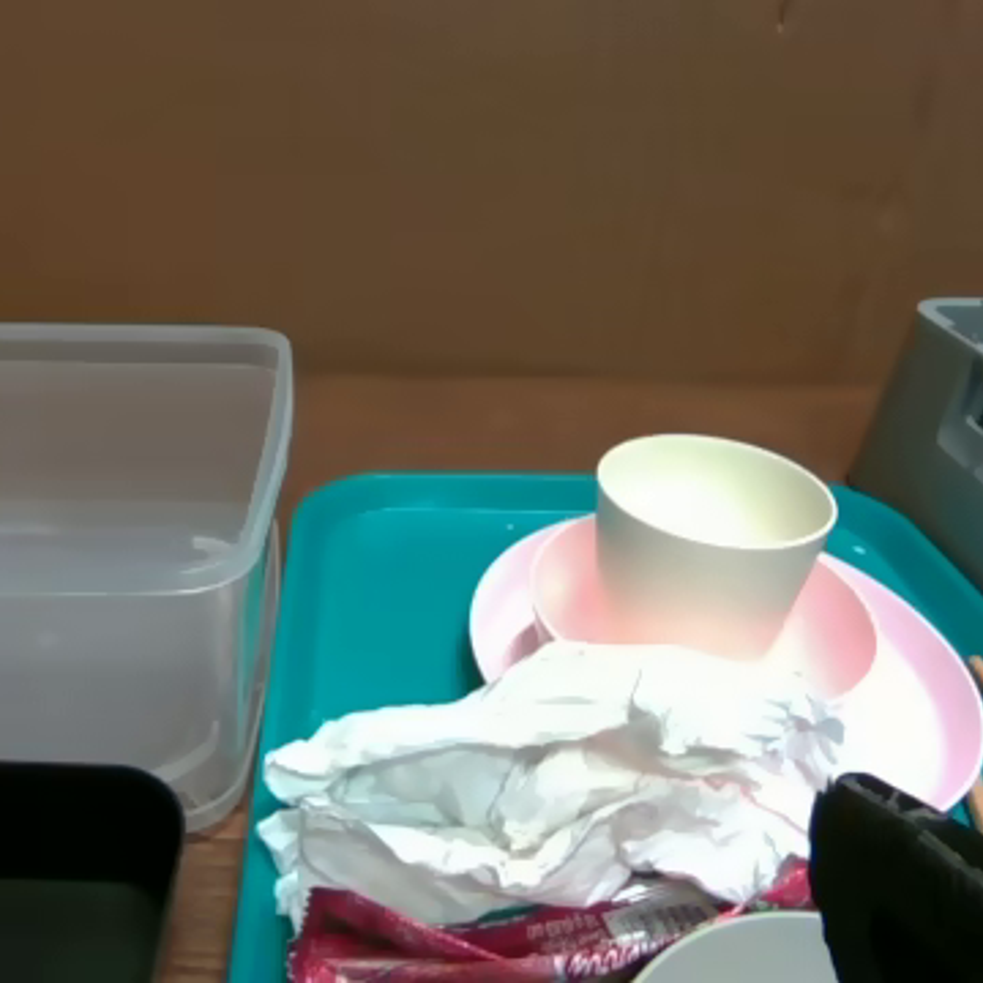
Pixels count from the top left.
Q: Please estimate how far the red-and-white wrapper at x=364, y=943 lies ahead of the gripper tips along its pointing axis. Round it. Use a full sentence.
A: The remaining forward travel before the fingers are even with the red-and-white wrapper at x=364, y=943 is 9 cm.
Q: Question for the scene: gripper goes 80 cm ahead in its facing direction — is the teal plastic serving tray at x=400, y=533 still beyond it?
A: no
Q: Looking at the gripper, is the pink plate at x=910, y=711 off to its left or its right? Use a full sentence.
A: Relative to my fingers, the pink plate at x=910, y=711 is on my right.
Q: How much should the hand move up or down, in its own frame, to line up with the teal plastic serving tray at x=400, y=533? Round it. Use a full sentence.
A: The gripper's vertical error to the teal plastic serving tray at x=400, y=533, expressed in its own frame, is 14 cm down.
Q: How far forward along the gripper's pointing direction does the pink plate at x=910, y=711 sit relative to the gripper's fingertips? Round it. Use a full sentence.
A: Moving straight along its axis, the tool tip reaches the level of the pink plate at x=910, y=711 after 19 cm.
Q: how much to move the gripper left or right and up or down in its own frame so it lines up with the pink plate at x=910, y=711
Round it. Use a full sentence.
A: To line the gripper up with the pink plate at x=910, y=711 in its own frame, it should move 19 cm right and 14 cm down.
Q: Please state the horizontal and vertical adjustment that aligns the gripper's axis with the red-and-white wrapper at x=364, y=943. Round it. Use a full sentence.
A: The in-plane displacement from the gripper axis to the red-and-white wrapper at x=364, y=943 amounts to 1 cm left and 14 cm down.
